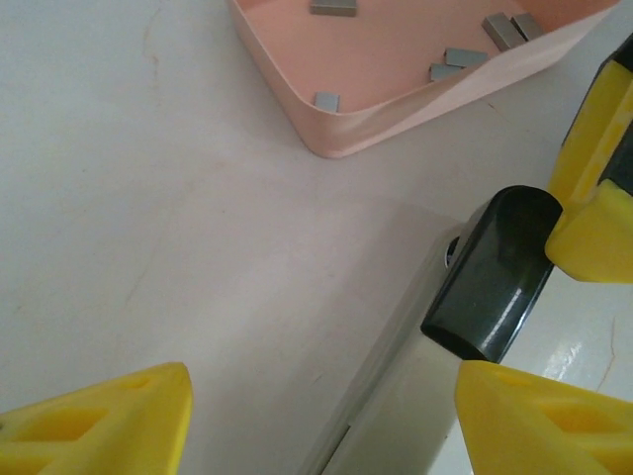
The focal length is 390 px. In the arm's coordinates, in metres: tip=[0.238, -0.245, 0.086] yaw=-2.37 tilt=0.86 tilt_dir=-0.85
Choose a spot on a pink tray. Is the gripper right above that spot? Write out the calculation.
Pink tray: at (370, 58)
Going straight down, the gripper lands at: (314, 391)
Gap right in the image ≈ 0.034 m
Gap up in the image ≈ 0.174 m
Image right, in the arm's axes = (cos(yaw), sin(yaw)) = (cos(-2.37), sin(-2.37)) = (-0.717, -0.697)
Image up, in the arm's axes = (-sin(yaw), cos(yaw)) = (0.697, -0.717)
Move = gap right × image right + gap up × image up = 0.034 × (-0.717, -0.697) + 0.174 × (0.697, -0.717) = (0.097, -0.148) m
Target = tip + move = (0.238, -0.245) + (0.097, -0.148) = (0.335, -0.393) m
Length of the move = √(0.097² + (-0.148)²) = 0.177 m
Lined up (within 0.02 m)? 0.177 ≥ 0.02, so no
